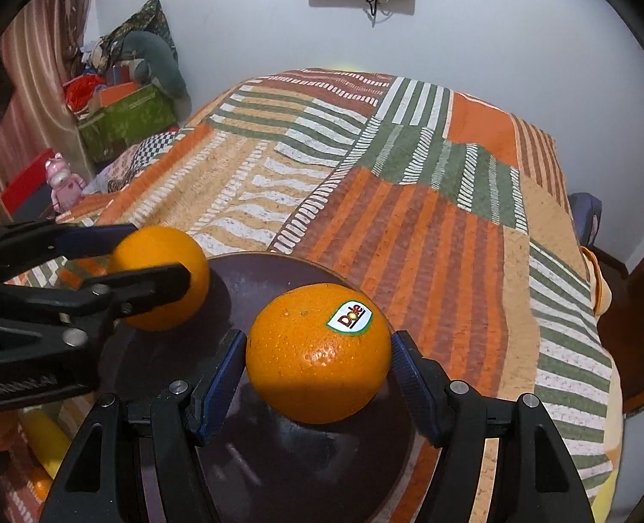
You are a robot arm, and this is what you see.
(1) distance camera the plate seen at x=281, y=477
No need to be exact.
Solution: 0.10 meters
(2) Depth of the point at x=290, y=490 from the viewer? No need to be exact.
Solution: 0.09 meters
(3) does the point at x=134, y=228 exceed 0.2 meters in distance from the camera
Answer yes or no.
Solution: no
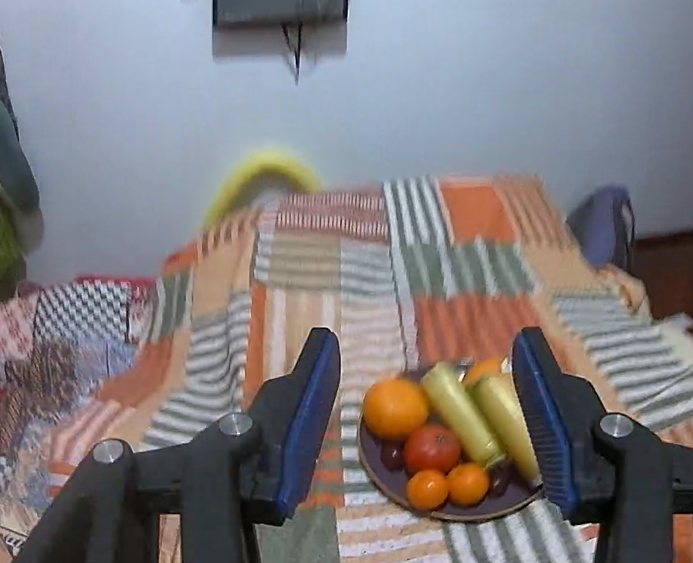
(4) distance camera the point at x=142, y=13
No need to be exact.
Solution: 1.09 meters
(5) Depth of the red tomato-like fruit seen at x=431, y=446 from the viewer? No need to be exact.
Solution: 0.36 meters
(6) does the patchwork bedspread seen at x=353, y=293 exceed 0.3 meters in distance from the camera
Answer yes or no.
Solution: yes
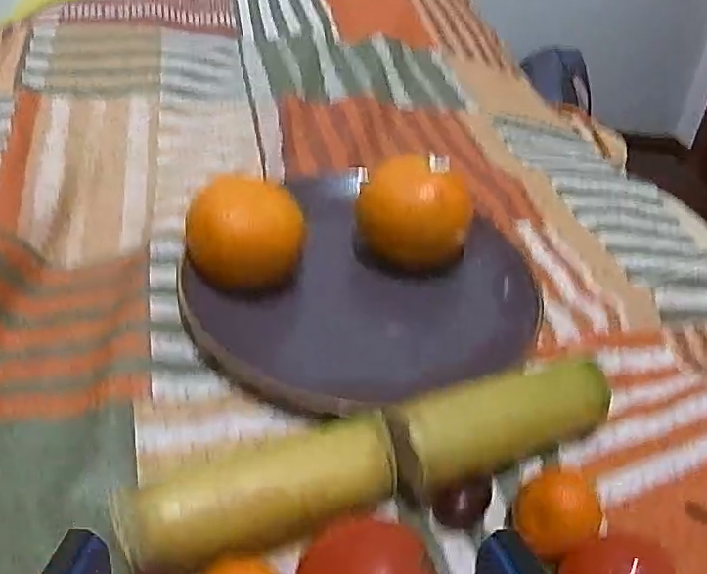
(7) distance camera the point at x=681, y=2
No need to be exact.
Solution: 1.72 meters
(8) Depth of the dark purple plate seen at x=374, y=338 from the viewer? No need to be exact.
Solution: 0.30 meters
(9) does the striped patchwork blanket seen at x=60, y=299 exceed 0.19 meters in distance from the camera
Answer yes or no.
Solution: yes
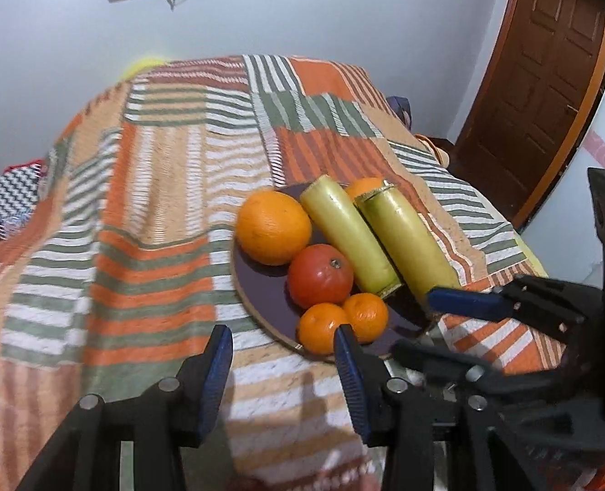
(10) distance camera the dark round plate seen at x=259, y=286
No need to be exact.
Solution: 0.21 meters
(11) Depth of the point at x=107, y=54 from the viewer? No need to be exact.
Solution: 0.71 meters
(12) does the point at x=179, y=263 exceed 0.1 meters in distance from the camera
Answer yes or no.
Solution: yes
